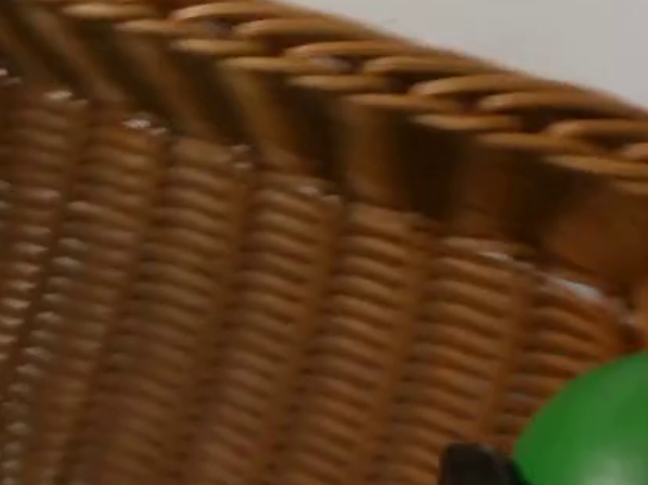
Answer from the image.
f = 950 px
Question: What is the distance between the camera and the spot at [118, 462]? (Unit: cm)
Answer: 30.3

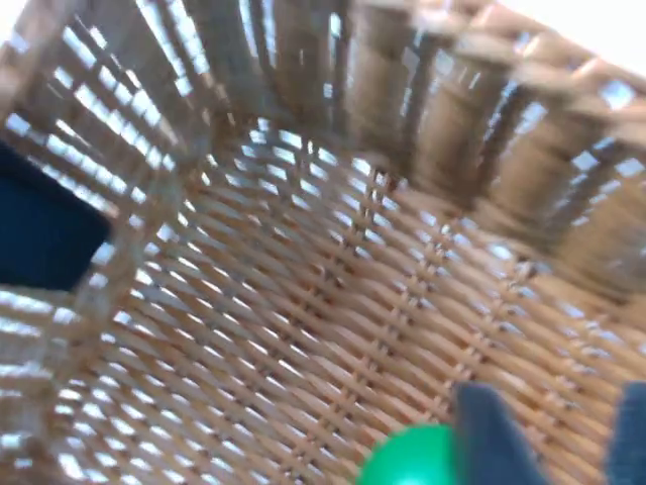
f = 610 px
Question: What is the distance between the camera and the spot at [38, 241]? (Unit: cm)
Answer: 16.0

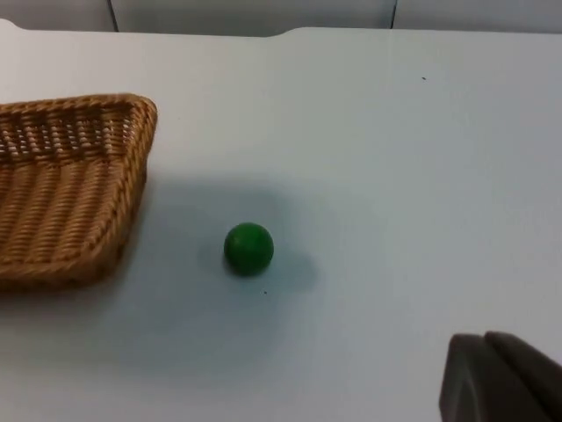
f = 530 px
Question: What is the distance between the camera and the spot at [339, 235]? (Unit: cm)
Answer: 50.6

